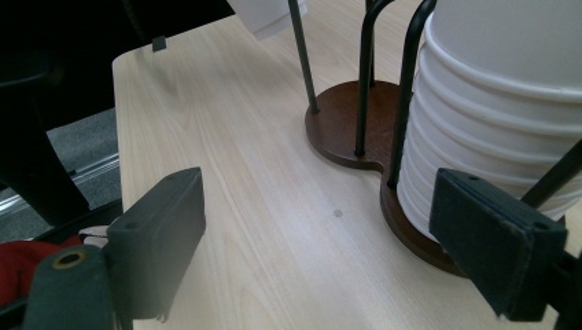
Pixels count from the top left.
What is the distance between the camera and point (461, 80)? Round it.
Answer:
11 cm.
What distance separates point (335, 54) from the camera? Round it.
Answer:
36 cm.
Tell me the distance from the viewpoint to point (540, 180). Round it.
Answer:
11 cm.
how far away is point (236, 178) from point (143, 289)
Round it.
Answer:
18 cm.
